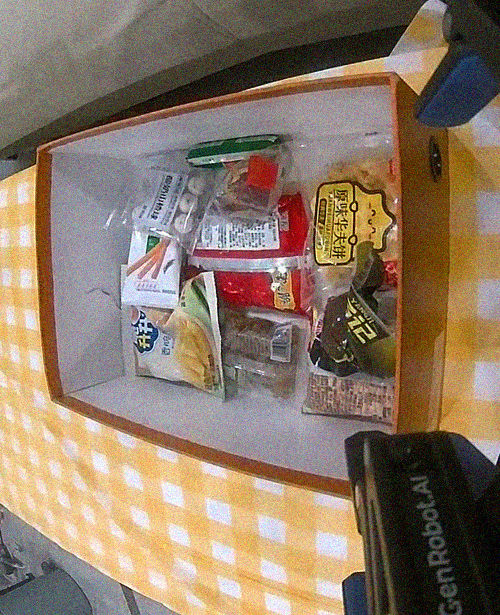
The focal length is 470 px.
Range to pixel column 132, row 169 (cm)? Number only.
43.1
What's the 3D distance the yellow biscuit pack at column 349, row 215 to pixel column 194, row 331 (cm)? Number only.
15.7
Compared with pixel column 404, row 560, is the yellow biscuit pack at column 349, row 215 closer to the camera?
No.
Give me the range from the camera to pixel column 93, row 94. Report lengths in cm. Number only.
71.2
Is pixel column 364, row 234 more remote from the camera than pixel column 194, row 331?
No.
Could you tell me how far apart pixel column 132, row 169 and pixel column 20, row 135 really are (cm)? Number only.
63.0
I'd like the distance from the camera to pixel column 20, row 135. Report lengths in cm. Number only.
87.9
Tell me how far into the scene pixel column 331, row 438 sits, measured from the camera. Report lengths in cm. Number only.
30.2
